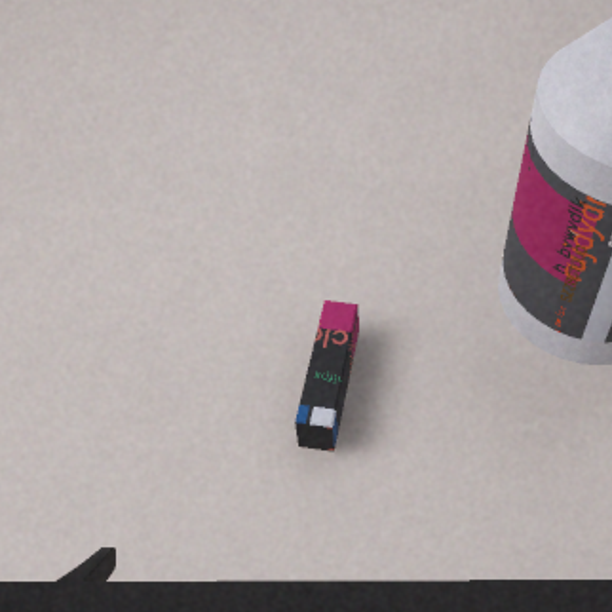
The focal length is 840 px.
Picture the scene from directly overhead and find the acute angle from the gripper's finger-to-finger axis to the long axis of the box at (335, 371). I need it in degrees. 81
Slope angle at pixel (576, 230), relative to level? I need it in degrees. 90
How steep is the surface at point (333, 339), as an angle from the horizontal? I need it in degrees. 0
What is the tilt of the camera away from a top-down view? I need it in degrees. 37
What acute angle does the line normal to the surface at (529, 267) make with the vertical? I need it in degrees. 90
